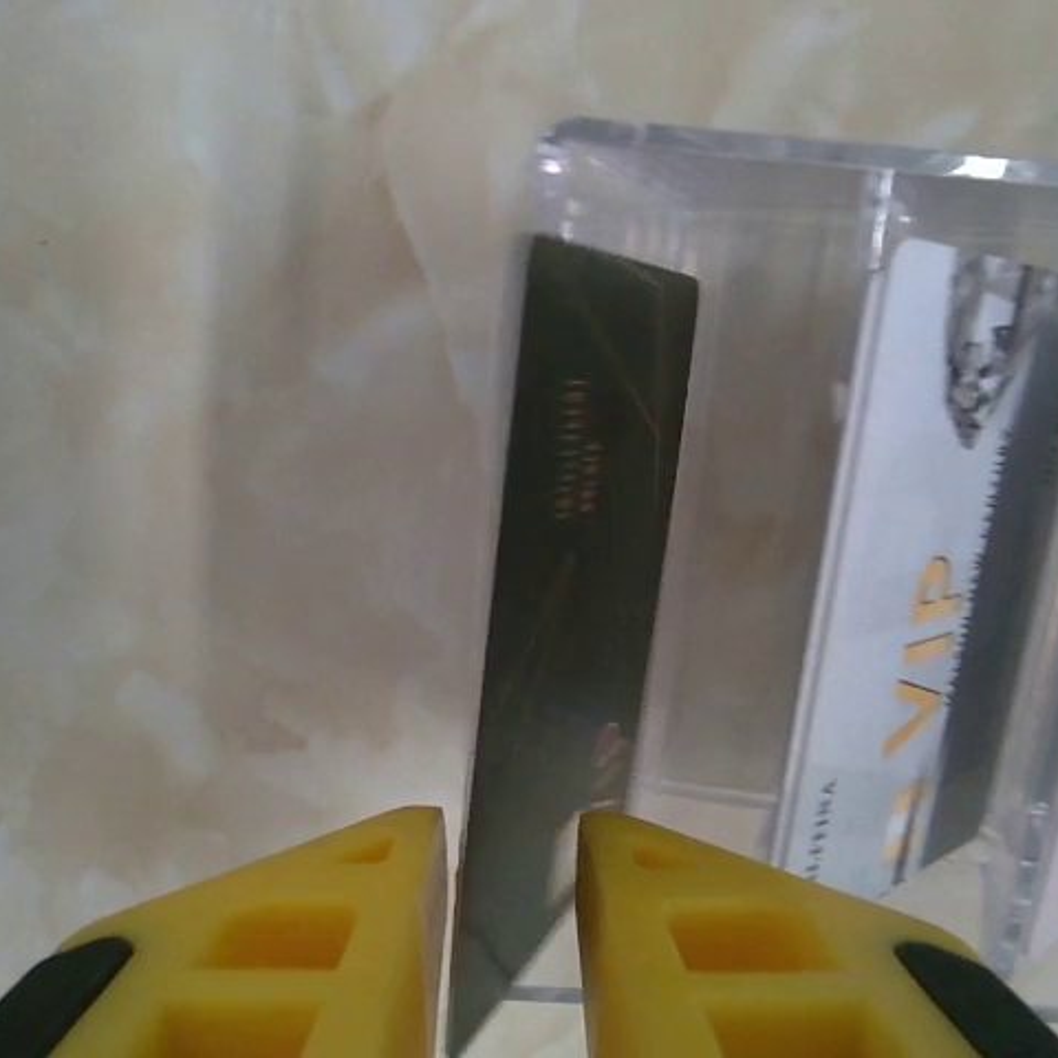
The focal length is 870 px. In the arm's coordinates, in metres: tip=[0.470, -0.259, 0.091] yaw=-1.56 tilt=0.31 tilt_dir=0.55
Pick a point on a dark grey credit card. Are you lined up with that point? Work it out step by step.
Dark grey credit card: pixel (605, 318)
Going straight down, the gripper lands at: (573, 647)
Offset right in the image ≈ 0.008 m
Offset up in the image ≈ 0.057 m
Image right, in the arm's axes = (cos(yaw), sin(yaw)) = (cos(-1.56), sin(-1.56)) = (0.011, -1.000)
Image up, in the arm's axes = (-sin(yaw), cos(yaw)) = (1.000, 0.011)
Move = offset right × image right + offset up × image up = 0.008 × (0.011, -1.000) + 0.057 × (1.000, 0.011) = (0.057, -0.007) m
New position = tip + move = (0.470, -0.259) + (0.057, -0.007) = (0.527, -0.266) m
Distance to move = √(0.057² + (-0.007)²) = 0.057 m
Lined up (within 0.02 m)? 0.057 ≥ 0.02, so no
